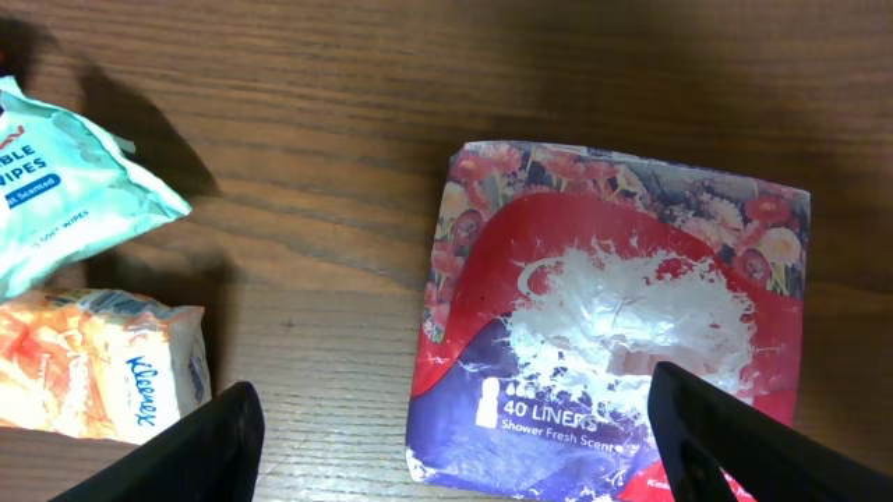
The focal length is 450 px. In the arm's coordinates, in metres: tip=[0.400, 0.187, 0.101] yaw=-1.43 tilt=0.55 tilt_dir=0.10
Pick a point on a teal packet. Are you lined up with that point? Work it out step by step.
Teal packet: at (81, 200)
Spot straight below the gripper: (438, 373)
Offset right in the picture ≈ -0.136 m
Offset up in the picture ≈ 0.060 m
Picture right, in the arm's axes = (cos(yaw), sin(yaw)) = (cos(-1.43), sin(-1.43)) = (0.140, -0.990)
Picture up, in the arm's axes = (-sin(yaw), cos(yaw)) = (0.990, 0.140)
Move = offset right × picture right + offset up × picture up = -0.136 × (0.140, -0.990) + 0.060 × (0.990, 0.140) = (0.040, 0.143) m
New position = tip + move = (0.400, 0.187) + (0.040, 0.143) = (0.440, 0.330) m
Length of the move = √(0.040² + 0.143²) = 0.148 m
Lined up (within 0.02 m)? 0.148 ≥ 0.02, so no
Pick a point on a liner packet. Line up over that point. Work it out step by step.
Liner packet: at (618, 260)
Spot straight below the gripper: (438, 373)
Offset right in the picture ≈ 0.058 m
Offset up in the picture ≈ 0.037 m
Picture right, in the arm's axes = (cos(yaw), sin(yaw)) = (cos(-1.43), sin(-1.43)) = (0.140, -0.990)
Picture up, in the arm's axes = (-sin(yaw), cos(yaw)) = (0.990, 0.140)
Move = offset right × picture right + offset up × picture up = 0.058 × (0.140, -0.990) + 0.037 × (0.990, 0.140) = (0.045, -0.052) m
New position = tip + move = (0.400, 0.187) + (0.045, -0.052) = (0.445, 0.135) m
Length of the move = √(0.045² + (-0.052)²) = 0.069 m
Lined up already (within 0.02 m)? 0.069 ≥ 0.02, so no
